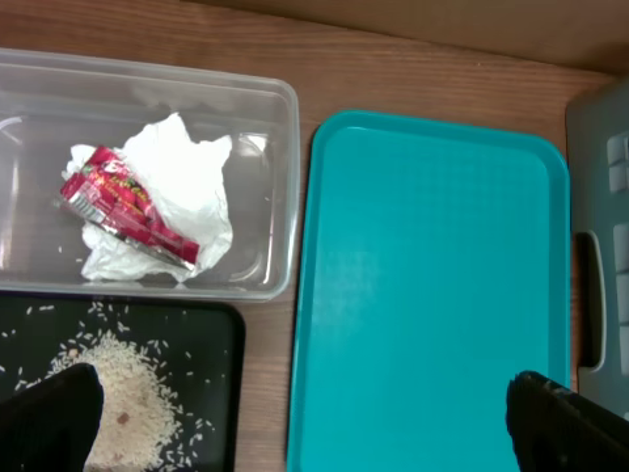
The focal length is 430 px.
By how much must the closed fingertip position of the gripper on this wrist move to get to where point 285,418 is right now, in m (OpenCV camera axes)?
(-0.027, 0.150, 0.331)

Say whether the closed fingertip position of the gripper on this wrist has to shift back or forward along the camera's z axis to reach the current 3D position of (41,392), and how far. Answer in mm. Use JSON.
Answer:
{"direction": "back", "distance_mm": 20}

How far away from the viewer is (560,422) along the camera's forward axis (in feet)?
0.255

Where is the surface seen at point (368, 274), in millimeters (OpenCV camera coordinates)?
(58, 41, 458)

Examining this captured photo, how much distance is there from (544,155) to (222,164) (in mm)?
374

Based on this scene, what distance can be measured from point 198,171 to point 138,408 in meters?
0.235

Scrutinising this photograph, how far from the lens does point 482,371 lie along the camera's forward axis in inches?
18.30

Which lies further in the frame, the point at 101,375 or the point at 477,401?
the point at 477,401

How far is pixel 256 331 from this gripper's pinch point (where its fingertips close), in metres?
0.348

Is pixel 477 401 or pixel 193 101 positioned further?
pixel 477 401

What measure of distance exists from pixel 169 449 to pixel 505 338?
0.368 metres

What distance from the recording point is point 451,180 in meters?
0.488

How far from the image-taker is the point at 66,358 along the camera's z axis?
396 millimetres

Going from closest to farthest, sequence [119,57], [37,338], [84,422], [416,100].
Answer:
[84,422], [37,338], [119,57], [416,100]

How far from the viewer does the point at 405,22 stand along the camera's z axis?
48.0 centimetres

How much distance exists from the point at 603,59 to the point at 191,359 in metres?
0.590

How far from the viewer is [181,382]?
41.1 centimetres

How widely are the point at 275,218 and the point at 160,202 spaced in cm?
11.5

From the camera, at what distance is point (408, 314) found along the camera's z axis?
46.0 cm

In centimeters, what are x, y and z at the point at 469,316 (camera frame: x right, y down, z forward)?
(17.1, 8.9, 47.1)

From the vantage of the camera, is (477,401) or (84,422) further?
(477,401)

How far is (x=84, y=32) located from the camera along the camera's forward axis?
1.458ft

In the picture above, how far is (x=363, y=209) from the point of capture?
466mm

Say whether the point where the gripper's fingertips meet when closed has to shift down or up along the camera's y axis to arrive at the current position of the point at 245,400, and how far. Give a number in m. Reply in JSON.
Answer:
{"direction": "down", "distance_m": 0.130}

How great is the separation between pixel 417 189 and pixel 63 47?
408 mm

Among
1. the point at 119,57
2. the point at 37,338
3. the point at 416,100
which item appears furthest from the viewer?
the point at 416,100

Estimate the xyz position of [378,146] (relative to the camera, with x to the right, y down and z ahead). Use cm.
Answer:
(7.1, -10.0, 47.8)
